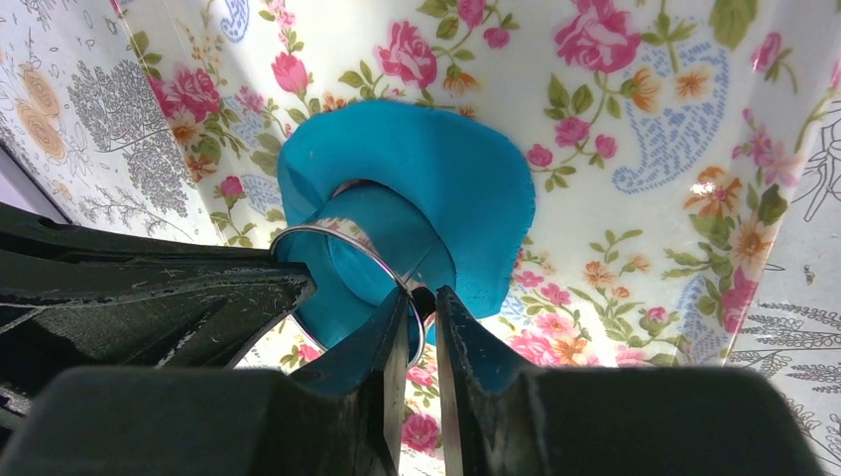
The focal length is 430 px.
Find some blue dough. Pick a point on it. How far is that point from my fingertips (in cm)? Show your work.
Where the fingertips would meet: at (422, 295), depth ≈ 14.9 cm
Blue dough: at (410, 148), depth ≈ 14.4 cm
Forward = object depth - fingertip depth = 14.4 - 14.9 = -0.5 cm
Right of the fingertips ≈ -0.4 cm
Down from the fingertips ≈ -5.0 cm
Distance = √(forward² + right² + down²) = √((-0.5)² + (-0.4)² + (-5.0)²) = 5.0 cm
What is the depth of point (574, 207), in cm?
13.3
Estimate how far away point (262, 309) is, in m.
0.16
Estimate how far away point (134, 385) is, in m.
0.03
